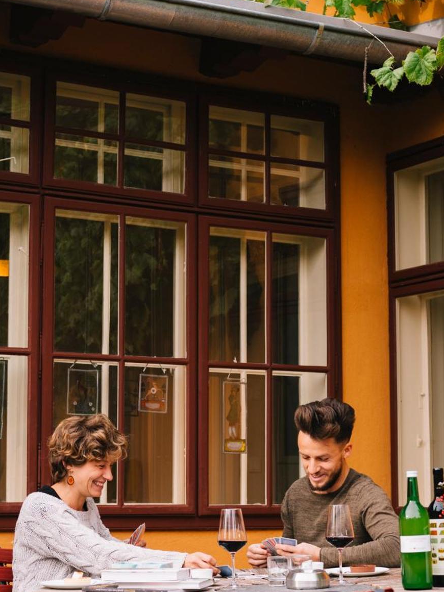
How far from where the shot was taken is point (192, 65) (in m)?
6.26

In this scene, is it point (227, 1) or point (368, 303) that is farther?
point (368, 303)

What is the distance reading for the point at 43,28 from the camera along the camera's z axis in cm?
558

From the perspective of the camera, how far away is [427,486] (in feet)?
21.0

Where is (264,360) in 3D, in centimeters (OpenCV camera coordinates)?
(22, 33, 631)

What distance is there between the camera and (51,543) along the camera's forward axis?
424cm

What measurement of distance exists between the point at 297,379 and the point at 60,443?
2.21m

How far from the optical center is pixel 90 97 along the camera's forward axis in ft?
19.7

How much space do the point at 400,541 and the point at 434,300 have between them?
102 inches

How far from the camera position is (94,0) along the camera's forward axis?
521 cm

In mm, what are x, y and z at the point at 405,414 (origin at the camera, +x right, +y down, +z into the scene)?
(991, 639, 6557)

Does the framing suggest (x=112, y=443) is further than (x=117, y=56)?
No

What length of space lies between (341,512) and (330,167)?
3.10m

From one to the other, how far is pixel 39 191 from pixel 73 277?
0.44 meters

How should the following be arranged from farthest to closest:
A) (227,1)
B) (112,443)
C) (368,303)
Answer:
(368,303) → (227,1) → (112,443)

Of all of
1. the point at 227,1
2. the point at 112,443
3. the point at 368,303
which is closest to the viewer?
the point at 112,443

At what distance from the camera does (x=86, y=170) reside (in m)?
5.95

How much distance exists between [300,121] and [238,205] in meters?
0.65

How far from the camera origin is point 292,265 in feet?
21.3

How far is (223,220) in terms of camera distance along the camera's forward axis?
626 cm

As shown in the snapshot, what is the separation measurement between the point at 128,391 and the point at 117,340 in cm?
26

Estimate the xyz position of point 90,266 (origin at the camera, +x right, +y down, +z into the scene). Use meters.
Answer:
(-0.64, -0.14, 5.91)
